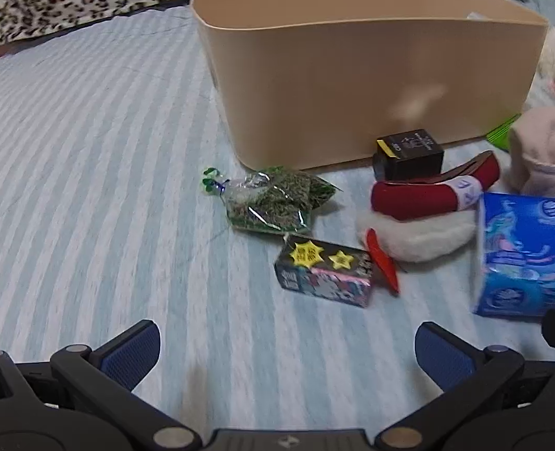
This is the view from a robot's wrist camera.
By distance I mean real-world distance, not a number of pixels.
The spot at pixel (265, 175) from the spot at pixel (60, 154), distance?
Close to 21.2 cm.
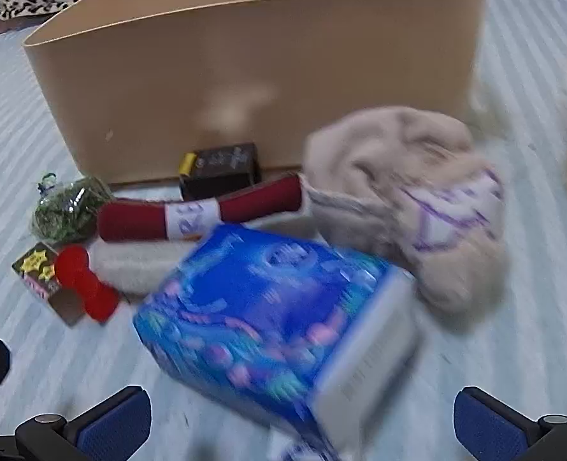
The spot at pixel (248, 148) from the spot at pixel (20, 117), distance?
Close to 30.9 cm.
